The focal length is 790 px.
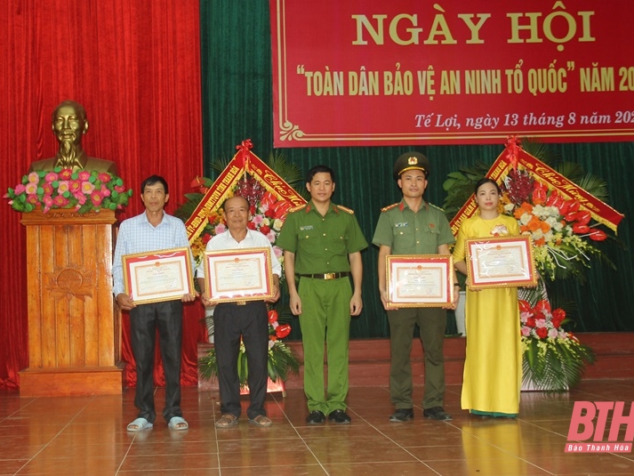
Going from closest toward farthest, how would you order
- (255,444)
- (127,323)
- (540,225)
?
1. (255,444)
2. (540,225)
3. (127,323)

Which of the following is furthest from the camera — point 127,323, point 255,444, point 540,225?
point 127,323

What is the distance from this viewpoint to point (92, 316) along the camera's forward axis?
600 cm

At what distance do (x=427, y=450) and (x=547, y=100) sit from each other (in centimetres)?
438

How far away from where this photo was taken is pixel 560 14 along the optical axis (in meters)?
7.24

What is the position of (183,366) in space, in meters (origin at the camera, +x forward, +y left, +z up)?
(6.74, 1.13, -1.09)

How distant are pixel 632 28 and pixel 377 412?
14.8ft

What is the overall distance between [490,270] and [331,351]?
105 cm

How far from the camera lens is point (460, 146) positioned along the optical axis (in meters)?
7.51

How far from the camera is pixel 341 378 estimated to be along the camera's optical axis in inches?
180

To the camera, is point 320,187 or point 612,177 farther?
point 612,177

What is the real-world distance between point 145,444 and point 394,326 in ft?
5.09

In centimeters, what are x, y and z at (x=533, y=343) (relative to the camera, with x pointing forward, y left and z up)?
(578, -158, -77)

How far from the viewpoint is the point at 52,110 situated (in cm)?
671

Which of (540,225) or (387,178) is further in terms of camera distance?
(387,178)

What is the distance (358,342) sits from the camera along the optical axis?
668 cm

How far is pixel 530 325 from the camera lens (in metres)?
5.78

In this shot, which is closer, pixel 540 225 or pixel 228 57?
pixel 540 225

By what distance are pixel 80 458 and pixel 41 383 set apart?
232 cm

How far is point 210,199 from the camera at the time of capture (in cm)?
592

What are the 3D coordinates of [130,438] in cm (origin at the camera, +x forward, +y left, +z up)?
(424, 100, -107)

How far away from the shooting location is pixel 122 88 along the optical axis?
6840mm

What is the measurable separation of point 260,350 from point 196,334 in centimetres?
248
